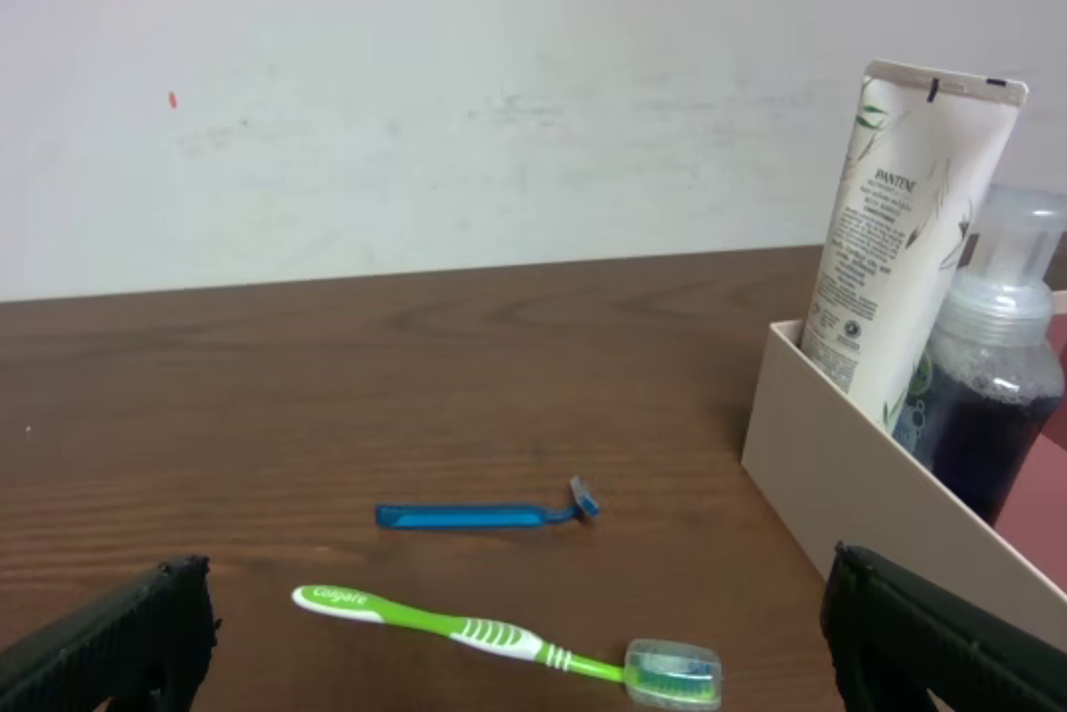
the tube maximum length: 12.8 centimetres
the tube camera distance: 23.5 centimetres
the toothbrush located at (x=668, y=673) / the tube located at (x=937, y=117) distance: 23.3 centimetres
